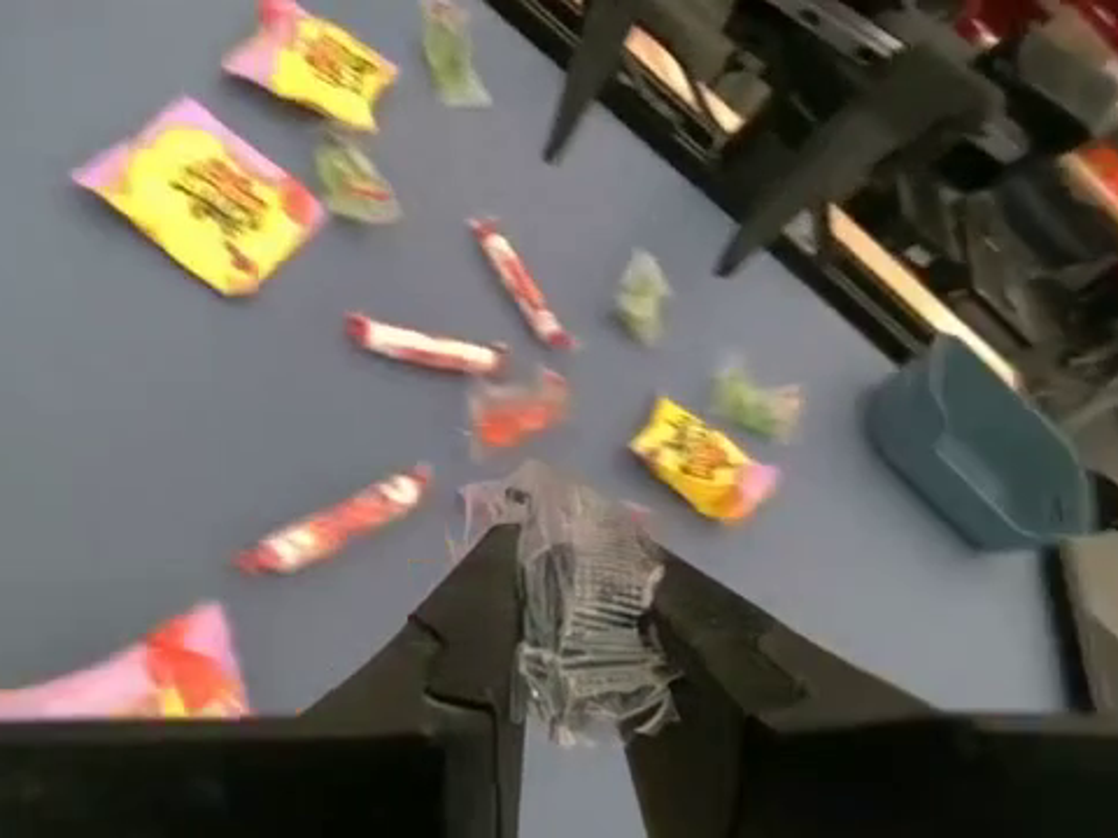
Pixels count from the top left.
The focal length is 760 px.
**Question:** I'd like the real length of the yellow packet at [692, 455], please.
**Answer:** 0.072 m.

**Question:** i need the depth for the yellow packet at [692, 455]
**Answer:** 0.387 m.

